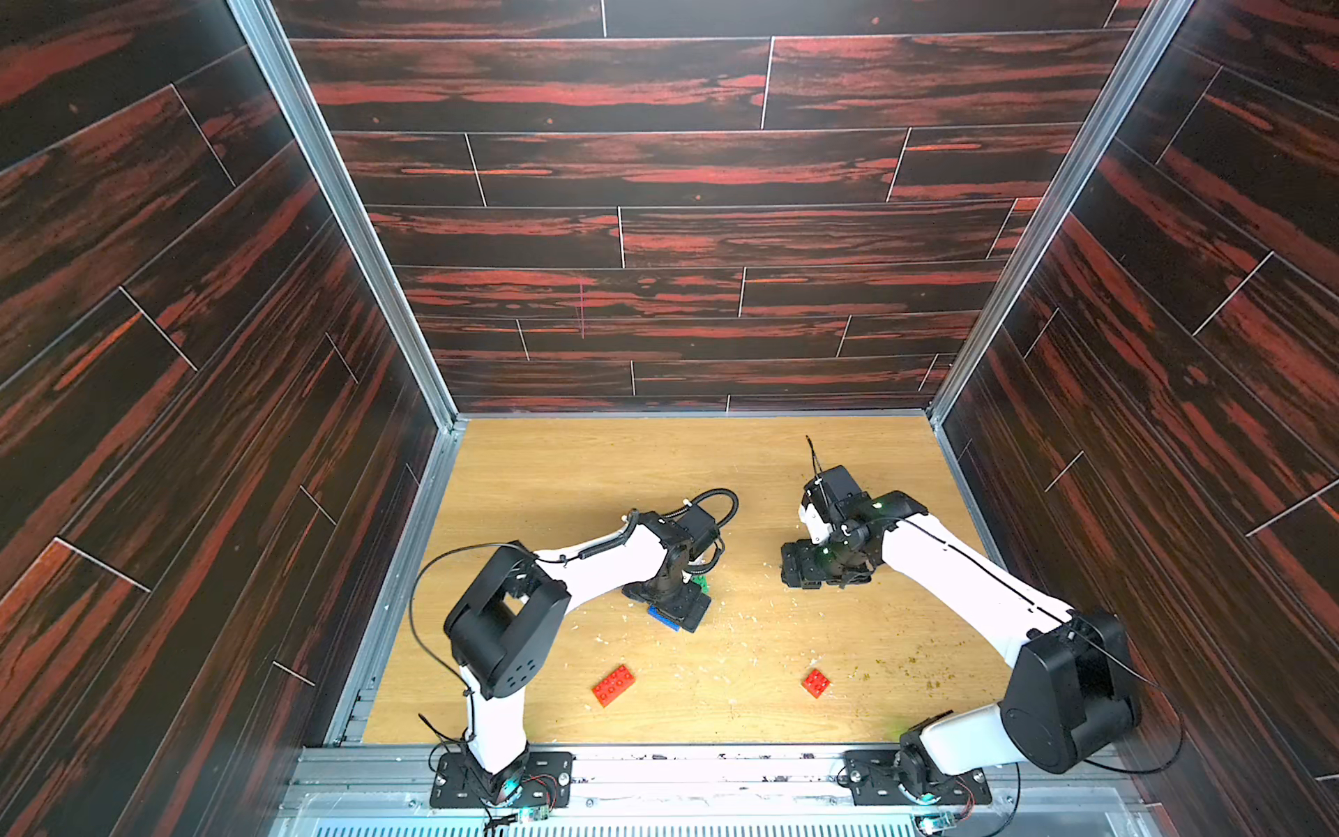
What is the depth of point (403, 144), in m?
0.80
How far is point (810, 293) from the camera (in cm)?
98.9
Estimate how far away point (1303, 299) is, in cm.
53.1
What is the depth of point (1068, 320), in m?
0.85
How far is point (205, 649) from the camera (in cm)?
61.8
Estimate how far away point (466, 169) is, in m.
0.82
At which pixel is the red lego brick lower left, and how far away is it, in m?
(616, 683), 0.829 m
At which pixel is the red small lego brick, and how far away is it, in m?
(816, 683), 0.826 m
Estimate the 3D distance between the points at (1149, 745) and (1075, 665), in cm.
50.9
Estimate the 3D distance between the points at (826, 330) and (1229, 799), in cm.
88.7
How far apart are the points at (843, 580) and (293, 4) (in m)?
1.09
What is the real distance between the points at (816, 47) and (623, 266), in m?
0.43
